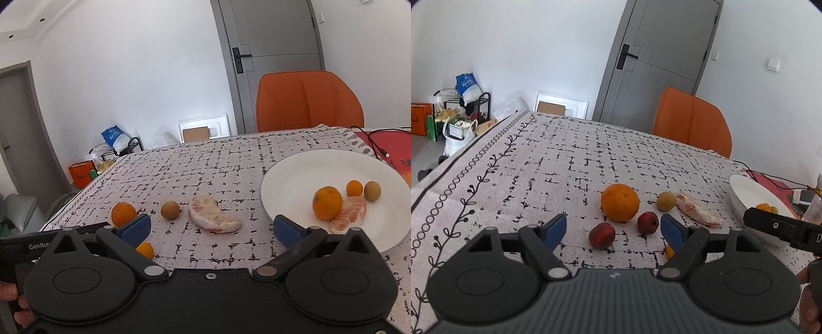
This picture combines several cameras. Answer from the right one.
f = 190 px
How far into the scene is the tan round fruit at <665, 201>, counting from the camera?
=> About 24.1 centimeters
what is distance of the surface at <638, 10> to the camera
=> About 118.5 centimeters
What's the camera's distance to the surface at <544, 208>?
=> About 19.2 centimeters
